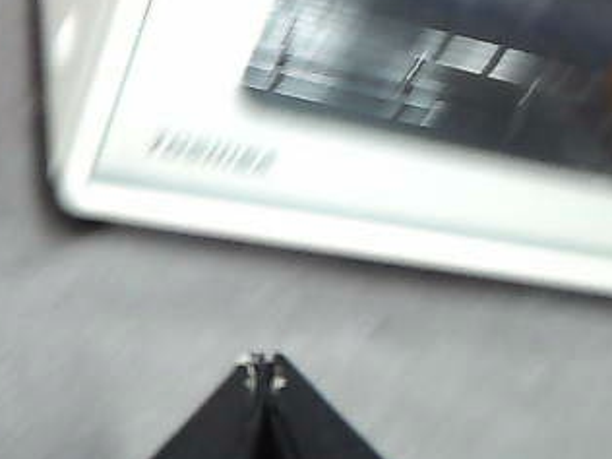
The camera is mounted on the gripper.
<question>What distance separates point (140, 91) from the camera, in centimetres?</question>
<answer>24.1 centimetres</answer>
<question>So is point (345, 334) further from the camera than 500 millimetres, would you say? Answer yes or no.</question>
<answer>No</answer>
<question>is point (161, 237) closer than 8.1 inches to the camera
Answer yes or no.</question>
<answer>No</answer>
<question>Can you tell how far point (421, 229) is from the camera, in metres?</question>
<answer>0.307 metres</answer>
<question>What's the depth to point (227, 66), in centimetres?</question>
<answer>24.2 centimetres</answer>
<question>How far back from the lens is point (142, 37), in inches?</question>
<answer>9.0 inches</answer>
